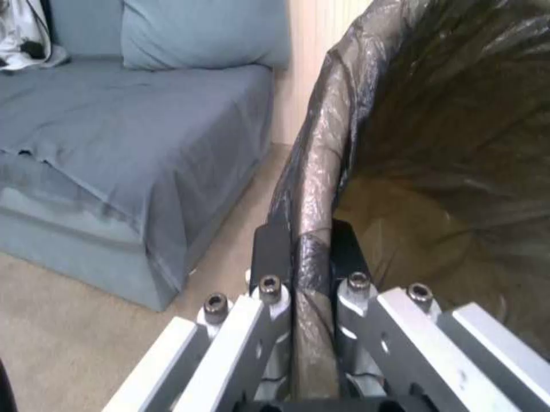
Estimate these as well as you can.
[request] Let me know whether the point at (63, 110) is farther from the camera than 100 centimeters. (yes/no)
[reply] no
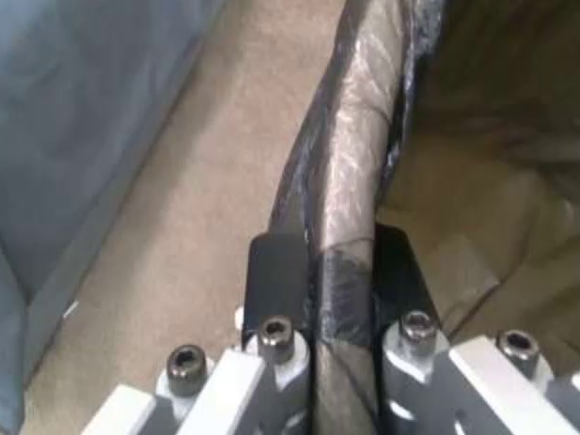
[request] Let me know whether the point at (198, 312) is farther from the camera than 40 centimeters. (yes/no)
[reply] yes
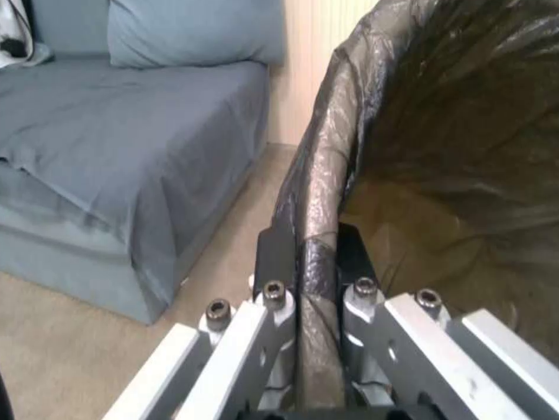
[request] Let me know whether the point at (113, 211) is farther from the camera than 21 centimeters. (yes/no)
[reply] yes
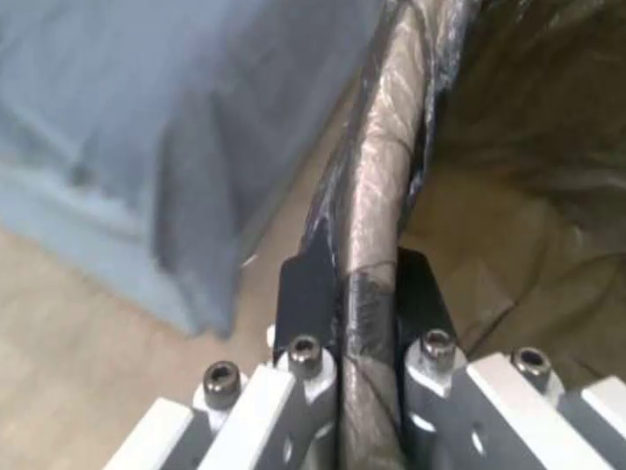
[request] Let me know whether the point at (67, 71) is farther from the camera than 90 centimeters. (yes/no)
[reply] no
